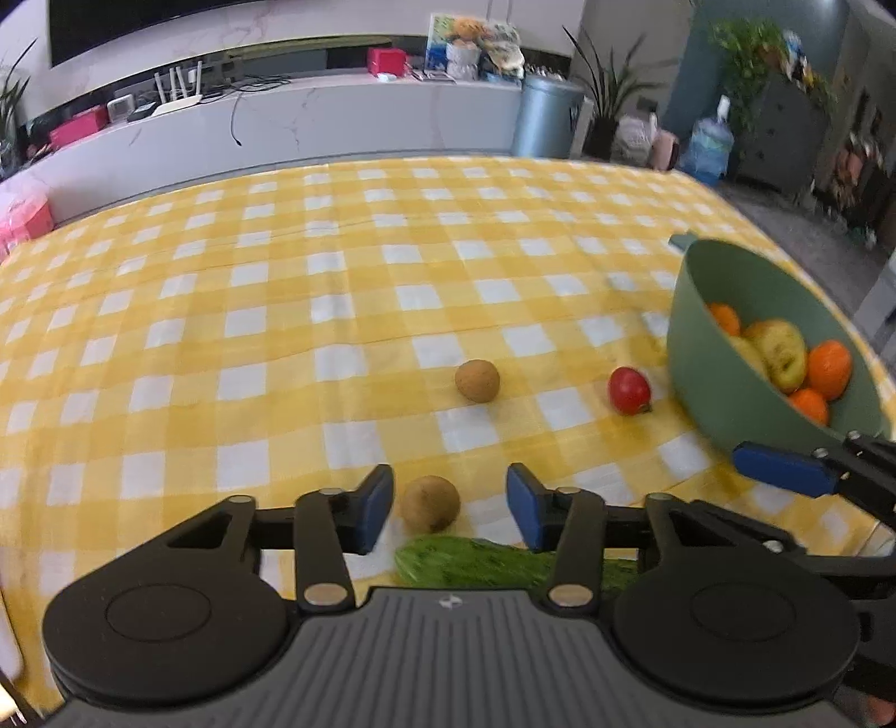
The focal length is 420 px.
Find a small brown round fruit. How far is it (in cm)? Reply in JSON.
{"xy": [477, 380], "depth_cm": 23.7}
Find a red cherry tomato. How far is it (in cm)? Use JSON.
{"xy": [626, 387], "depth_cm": 24.0}
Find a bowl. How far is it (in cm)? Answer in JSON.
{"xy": [732, 405], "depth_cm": 19.7}
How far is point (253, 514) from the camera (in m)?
0.09
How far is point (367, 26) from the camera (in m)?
1.28
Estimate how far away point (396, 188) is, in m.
0.42
